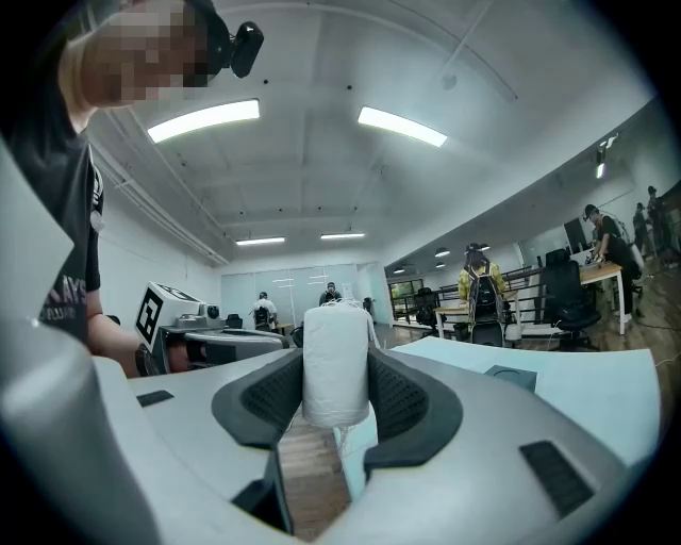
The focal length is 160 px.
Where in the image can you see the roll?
[337,357]

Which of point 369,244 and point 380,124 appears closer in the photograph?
point 380,124

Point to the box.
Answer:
[516, 376]

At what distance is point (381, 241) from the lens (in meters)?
5.81

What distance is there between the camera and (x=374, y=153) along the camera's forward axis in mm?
2594

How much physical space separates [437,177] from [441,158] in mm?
424

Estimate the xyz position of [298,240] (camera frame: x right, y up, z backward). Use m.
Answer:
(-1.319, 1.027, -5.293)

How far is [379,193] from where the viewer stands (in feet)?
12.59

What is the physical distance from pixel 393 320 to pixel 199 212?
6846 mm

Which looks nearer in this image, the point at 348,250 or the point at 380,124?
the point at 380,124

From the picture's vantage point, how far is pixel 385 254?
5724 mm

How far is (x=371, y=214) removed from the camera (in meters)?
4.87

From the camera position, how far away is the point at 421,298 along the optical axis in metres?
3.33

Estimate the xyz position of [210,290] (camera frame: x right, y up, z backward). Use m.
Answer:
(-3.895, -0.603, -4.152)

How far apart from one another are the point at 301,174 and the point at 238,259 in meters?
3.47

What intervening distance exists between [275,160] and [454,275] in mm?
6849

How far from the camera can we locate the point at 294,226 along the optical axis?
15.623 ft

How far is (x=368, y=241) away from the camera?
5798 mm

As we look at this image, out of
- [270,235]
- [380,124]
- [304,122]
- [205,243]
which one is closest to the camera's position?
[380,124]
